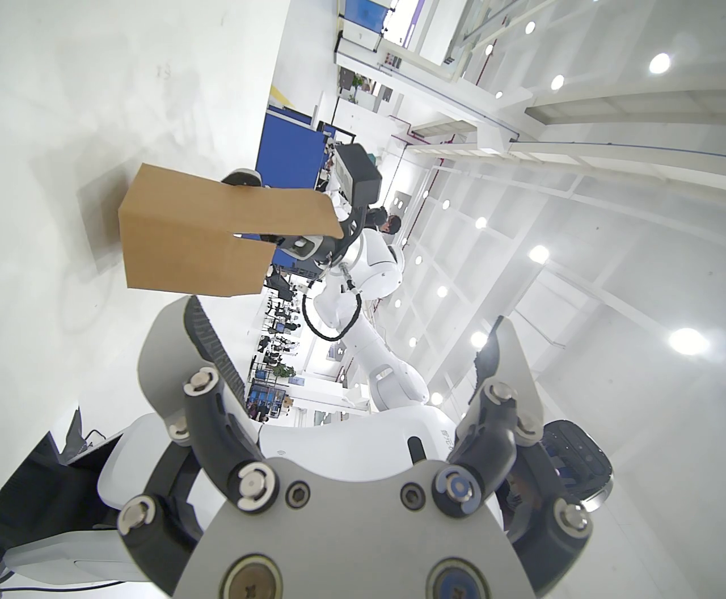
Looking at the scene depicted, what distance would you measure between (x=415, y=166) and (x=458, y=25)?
9.686 feet

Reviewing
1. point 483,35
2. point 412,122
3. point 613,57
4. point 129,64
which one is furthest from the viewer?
point 412,122

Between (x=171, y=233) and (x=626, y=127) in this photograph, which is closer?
(x=171, y=233)

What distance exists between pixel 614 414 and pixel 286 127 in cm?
482.8

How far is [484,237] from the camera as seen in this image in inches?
223.96

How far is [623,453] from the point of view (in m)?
3.080

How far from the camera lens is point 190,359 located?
0.082 m

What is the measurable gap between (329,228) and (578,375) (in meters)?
5.056

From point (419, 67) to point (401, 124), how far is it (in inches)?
74.02

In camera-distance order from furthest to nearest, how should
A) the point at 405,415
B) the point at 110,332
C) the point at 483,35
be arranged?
1. the point at 483,35
2. the point at 405,415
3. the point at 110,332

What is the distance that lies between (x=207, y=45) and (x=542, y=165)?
6.459 m

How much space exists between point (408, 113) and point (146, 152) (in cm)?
827.7

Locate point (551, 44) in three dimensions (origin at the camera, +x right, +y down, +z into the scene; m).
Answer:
(3.517, -4.666, 4.328)

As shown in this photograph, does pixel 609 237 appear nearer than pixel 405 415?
No

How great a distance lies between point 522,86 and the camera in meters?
4.802

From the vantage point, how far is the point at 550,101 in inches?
169.01

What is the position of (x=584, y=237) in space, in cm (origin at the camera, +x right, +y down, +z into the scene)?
(377.4, -114.0, 425.6)

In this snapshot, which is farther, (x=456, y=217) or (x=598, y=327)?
(x=456, y=217)

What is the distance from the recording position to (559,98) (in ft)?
13.572

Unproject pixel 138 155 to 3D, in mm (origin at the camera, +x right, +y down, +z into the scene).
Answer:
(-199, -139, 237)

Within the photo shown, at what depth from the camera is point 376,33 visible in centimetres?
469.7

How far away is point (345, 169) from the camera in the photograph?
268 millimetres

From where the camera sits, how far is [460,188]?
21.854 feet
